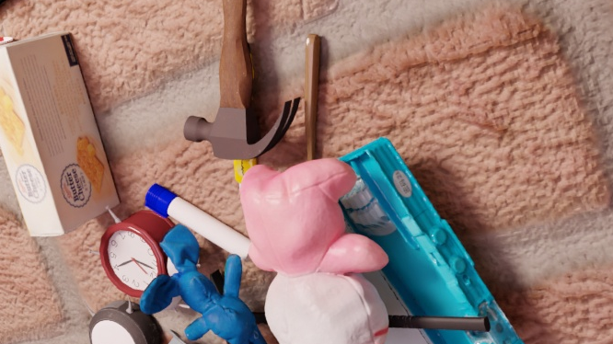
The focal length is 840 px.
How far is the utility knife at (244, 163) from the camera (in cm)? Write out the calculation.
Edge pixels: (247, 43), (246, 170)
Real size across the line of sight ≈ 12.8 cm
Size in the image = sqrt((247 - 246)^2 + (170 - 43)^2) = 127 px
Distance = focal length * real size / size in the image = 840 * 12.8 / 127 = 84.7 cm
